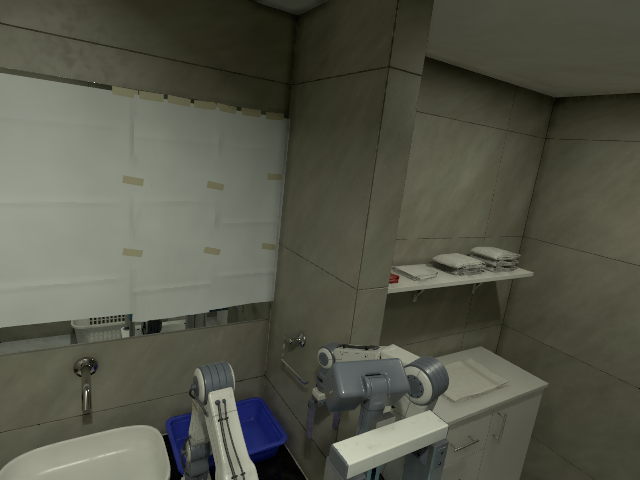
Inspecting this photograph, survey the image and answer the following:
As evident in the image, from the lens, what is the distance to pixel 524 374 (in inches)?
87.16

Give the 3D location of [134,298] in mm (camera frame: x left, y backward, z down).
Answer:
(633, -1326, 200)

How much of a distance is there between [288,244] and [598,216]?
173.4 cm

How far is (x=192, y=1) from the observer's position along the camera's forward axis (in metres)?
1.21

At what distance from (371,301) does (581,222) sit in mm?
1669

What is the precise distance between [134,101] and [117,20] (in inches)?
8.70

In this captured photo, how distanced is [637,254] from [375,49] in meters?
1.81

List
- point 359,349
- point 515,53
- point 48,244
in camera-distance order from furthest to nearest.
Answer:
point 515,53
point 48,244
point 359,349

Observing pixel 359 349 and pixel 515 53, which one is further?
pixel 515 53

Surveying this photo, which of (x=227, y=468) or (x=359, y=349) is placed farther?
(x=359, y=349)

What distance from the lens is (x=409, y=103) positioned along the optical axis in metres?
1.04

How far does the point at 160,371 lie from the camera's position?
1.45 metres

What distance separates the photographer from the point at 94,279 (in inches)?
49.19

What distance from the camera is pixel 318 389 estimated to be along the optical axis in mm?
1115

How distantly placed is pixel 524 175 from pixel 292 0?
1717 millimetres

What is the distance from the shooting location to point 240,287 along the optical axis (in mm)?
1524

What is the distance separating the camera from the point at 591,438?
2138 millimetres

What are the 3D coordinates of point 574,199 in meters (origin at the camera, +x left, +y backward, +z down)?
(-1.433, -2.189, -0.228)

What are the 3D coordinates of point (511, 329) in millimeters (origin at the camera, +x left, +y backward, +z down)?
(-1245, -2527, 582)

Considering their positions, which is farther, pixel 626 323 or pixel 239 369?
pixel 626 323

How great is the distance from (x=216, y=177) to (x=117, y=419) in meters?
0.95

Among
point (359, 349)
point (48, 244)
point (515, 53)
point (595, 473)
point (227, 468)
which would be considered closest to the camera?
point (227, 468)

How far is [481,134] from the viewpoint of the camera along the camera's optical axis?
6.639ft
